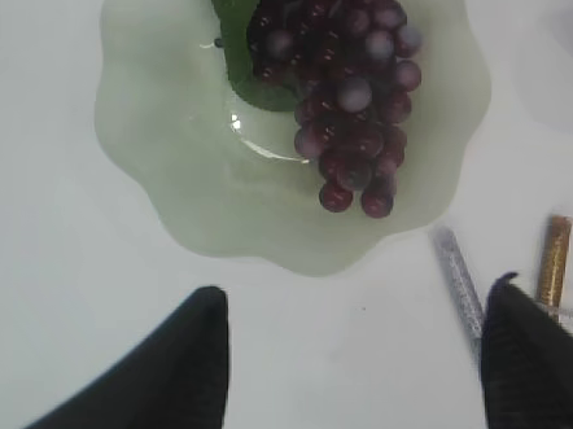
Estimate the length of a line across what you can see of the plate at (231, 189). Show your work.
Actual size ≈ 21.3 cm
Edges: (103, 69), (488, 94)
Apparent size = sqrt((488 - 103)^2 + (94 - 69)^2) = 386 px
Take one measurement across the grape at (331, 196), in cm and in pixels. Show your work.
Actual size ≈ 1.7 cm
Edges: (320, 190), (348, 205)
Apparent size = sqrt((348 - 320)^2 + (205 - 190)^2) = 32 px
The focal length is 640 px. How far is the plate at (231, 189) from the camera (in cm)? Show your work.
Depth = focal length * actual size / apparent size = 640 * 21.3 / 386 = 35.3 cm
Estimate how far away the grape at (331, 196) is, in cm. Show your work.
Depth = focal length * actual size / apparent size = 640 * 1.7 / 32 = 34.0 cm
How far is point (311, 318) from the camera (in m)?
0.397
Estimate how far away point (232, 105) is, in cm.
40.1
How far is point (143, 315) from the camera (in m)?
0.389
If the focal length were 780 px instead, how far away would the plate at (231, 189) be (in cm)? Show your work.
Depth = focal length * actual size / apparent size = 780 * 21.3 / 386 = 43.0 cm
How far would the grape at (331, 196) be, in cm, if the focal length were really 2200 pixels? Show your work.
Depth = focal length * actual size / apparent size = 2200 * 1.7 / 32 = 116.9 cm
